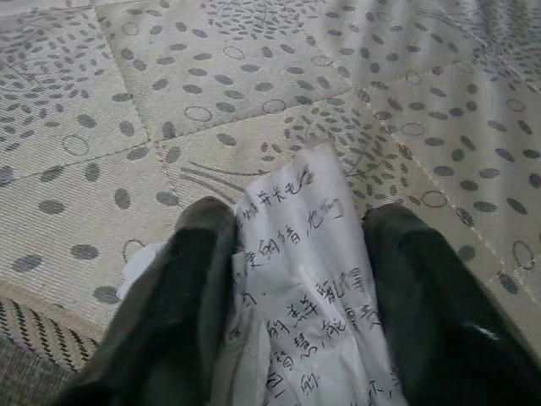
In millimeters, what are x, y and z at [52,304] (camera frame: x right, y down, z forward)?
(-61, 29, 97)

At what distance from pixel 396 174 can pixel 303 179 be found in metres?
0.063

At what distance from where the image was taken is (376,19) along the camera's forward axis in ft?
0.657

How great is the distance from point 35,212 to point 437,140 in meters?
0.158

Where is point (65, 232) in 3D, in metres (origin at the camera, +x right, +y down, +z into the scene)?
(-0.065, 0.010, 0.109)

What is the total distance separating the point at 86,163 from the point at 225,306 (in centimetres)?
8.0

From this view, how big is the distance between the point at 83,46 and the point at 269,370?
0.164 m

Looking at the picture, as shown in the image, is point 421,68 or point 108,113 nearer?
point 108,113

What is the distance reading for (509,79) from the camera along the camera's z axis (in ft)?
0.609

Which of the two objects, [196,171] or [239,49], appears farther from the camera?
[239,49]

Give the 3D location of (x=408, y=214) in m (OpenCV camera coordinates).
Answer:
(0.034, 0.003, 0.085)

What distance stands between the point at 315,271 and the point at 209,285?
0.086 ft

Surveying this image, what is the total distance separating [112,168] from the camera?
4.90 inches

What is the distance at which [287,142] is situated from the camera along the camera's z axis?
141 mm

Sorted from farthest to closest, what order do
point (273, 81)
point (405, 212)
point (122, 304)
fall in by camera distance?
1. point (273, 81)
2. point (405, 212)
3. point (122, 304)

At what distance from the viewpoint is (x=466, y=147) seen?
15.2 centimetres

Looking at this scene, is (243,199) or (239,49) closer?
(243,199)

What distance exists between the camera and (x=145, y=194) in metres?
0.120

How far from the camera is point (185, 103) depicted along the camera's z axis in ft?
0.480

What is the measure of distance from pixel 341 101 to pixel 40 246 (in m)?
0.130

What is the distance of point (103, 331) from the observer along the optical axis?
9.3cm

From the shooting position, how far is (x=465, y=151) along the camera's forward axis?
0.494ft

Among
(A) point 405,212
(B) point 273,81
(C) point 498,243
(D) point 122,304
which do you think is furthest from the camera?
(B) point 273,81
